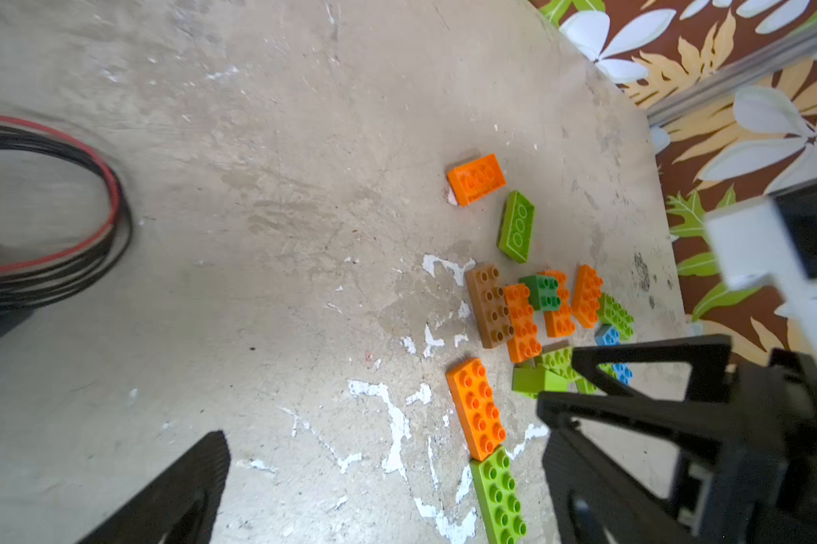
How far would the fingers have to move in a straight line to touch the dark green brick at pixel (541,293)? [inches] Answer: 10.3 inches
How far should you strafe to line up with the orange brick at pixel (475,407)? [inches] Answer: right by 2.5 inches
Which one's closer to the fingers, the brown brick at pixel (488,306) or the blue brick at pixel (608,334)? Answer: the brown brick
fingertips to the orange brick at pixel (475,407), forward component along the tool axis only? [inches] Answer: 4.4 inches
